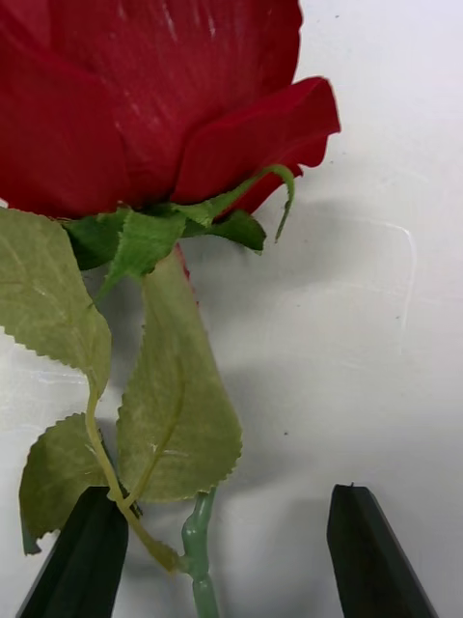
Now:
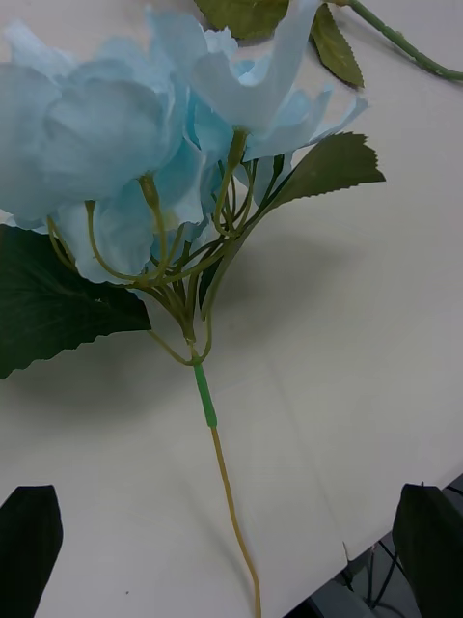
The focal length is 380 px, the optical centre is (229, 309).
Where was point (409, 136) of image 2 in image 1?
out of view
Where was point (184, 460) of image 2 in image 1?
out of view
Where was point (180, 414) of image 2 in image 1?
out of view
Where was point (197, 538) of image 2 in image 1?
out of view
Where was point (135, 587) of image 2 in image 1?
out of view
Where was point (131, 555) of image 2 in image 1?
out of view
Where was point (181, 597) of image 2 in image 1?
out of view
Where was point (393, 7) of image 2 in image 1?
out of view
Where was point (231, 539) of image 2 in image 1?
out of view
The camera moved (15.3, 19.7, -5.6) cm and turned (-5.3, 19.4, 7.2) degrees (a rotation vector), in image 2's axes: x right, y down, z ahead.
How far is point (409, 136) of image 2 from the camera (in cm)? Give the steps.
Match in image 1: out of view, so can't triangulate
Depth ≈ 27.4 cm
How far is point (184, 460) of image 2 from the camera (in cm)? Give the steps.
Match in image 1: out of view, so can't triangulate
Depth ≈ 20.3 cm
